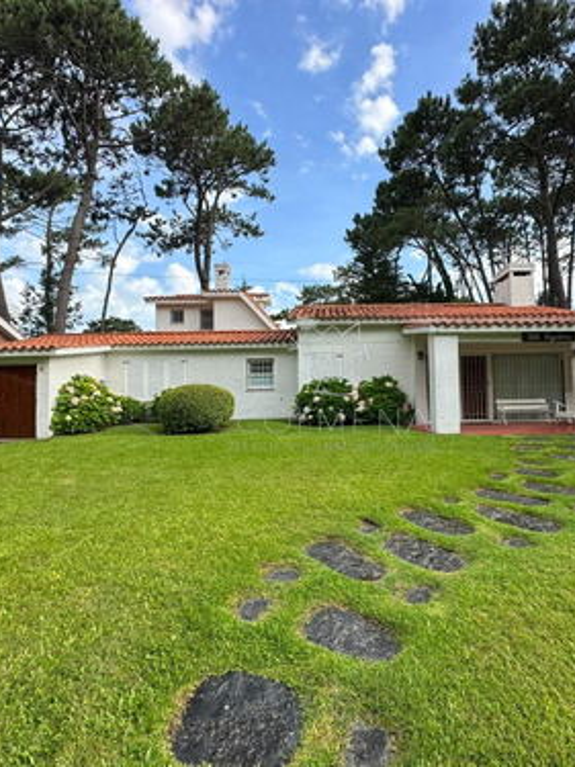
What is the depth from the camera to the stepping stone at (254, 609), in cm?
286.7
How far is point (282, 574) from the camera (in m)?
3.338
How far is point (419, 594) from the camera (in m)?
3.071
